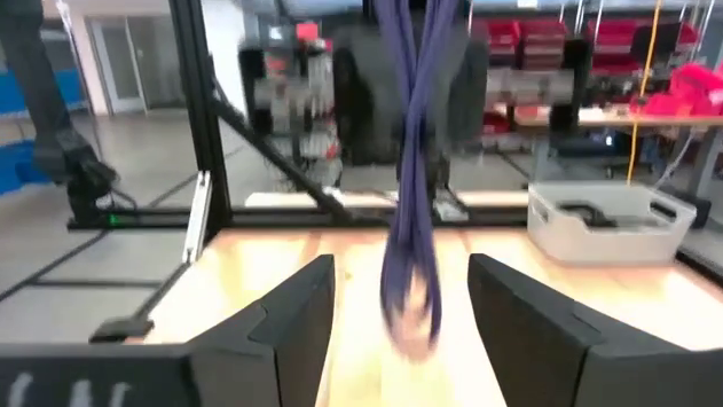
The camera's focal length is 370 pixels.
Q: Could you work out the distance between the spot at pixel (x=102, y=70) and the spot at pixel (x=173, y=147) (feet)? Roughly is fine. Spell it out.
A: Four feet.
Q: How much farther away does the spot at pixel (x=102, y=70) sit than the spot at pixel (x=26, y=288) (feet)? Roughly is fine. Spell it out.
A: Nine feet.
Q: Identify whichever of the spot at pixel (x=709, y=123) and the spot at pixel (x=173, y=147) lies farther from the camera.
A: The spot at pixel (x=173, y=147).
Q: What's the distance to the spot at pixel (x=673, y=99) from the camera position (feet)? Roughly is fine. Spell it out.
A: Seven feet.
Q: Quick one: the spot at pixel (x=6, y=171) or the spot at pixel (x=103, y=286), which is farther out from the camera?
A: The spot at pixel (x=6, y=171).
